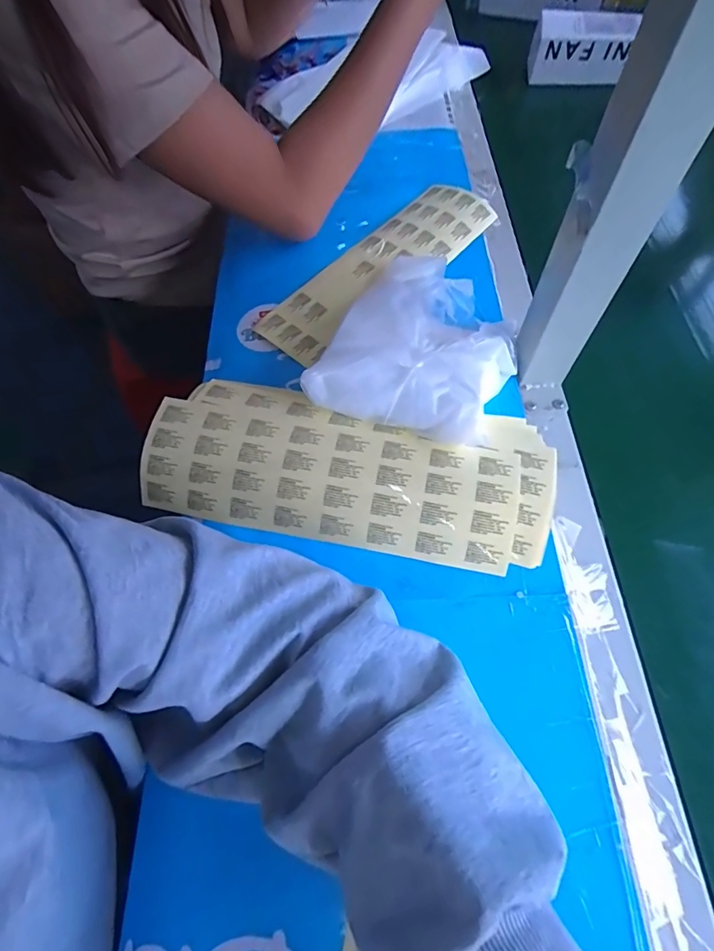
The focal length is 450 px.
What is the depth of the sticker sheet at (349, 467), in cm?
35.8
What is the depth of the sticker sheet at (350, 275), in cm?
46.9
